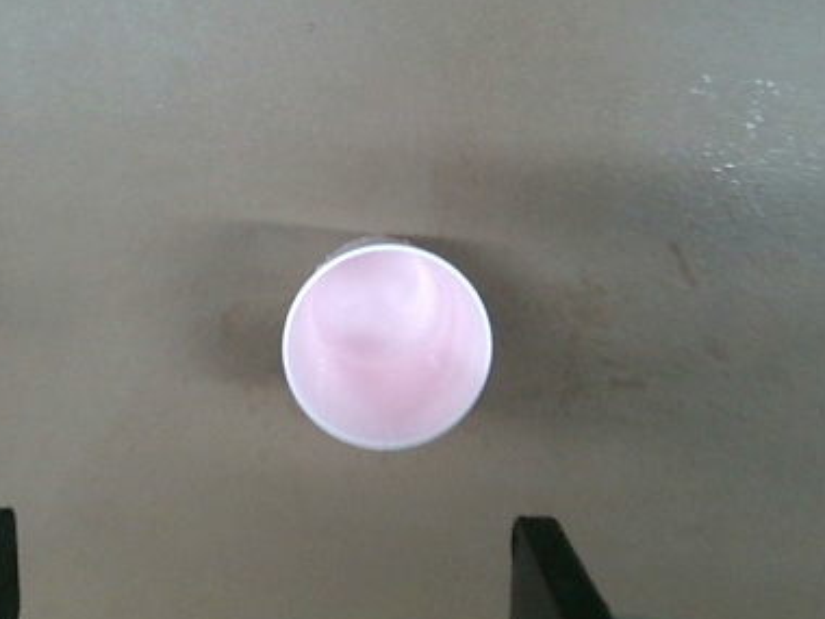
> Should the TCP slide left or right to align with the pink cup at (387, 331)?
(A) left
(B) right
(B) right
> Is the pink cup at (387, 331) still farther away than 56 cm along the line the tool tip is pointing?
(A) Yes
(B) No
(B) No
> I'm the arm. In my wrist camera, how far is the pink cup at (387, 331) above or below where I'm pointing?
up by 0.3 cm
